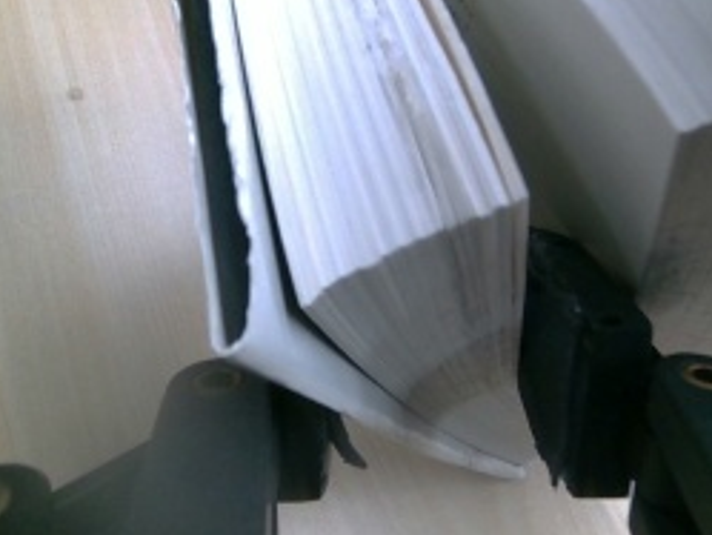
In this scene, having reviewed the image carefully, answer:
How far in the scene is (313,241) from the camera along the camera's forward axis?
0.065 meters

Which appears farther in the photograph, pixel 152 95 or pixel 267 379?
pixel 152 95

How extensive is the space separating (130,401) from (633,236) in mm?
164

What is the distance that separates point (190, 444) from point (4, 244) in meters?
0.172

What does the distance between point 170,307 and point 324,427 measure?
144 mm

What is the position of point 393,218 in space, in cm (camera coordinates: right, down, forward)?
(0.4, -0.5, 6.3)

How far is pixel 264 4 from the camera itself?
75 millimetres

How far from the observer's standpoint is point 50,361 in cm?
19.2

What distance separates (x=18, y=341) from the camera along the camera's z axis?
0.628ft

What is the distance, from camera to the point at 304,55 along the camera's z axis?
7.2 cm

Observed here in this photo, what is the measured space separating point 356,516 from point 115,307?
104mm

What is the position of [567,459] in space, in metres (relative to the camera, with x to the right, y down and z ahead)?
(0.028, 0.025, 0.082)

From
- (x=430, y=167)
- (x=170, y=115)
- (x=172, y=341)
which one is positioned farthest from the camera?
(x=170, y=115)

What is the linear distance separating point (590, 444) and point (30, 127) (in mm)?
217

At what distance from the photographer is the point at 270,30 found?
0.241 feet

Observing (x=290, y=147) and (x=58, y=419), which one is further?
(x=58, y=419)

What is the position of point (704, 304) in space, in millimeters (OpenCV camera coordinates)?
(51, 5, 89)

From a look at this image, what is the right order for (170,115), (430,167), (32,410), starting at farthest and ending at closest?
(170,115)
(32,410)
(430,167)

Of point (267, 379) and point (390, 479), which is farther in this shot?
point (390, 479)

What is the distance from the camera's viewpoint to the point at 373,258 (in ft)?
0.206

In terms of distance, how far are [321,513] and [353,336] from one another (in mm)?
148

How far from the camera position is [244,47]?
7.4 centimetres

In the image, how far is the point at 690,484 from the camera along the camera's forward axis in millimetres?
61
